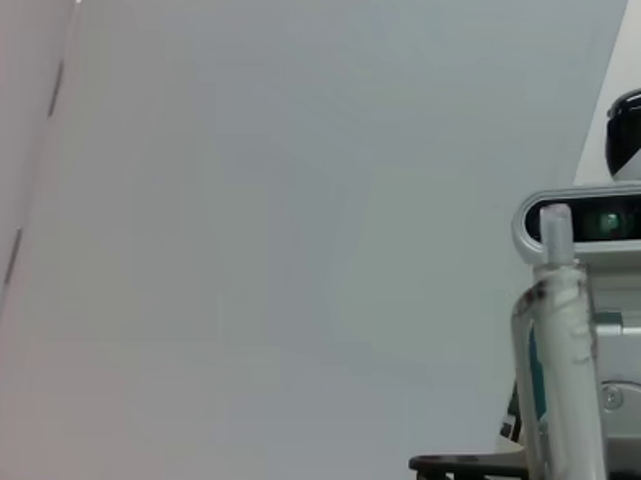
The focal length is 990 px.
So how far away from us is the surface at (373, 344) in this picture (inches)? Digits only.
29.0
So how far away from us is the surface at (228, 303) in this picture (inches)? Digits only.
29.6
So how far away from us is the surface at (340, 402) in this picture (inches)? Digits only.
29.2
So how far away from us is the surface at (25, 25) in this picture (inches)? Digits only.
27.3
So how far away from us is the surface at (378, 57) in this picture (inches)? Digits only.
28.8
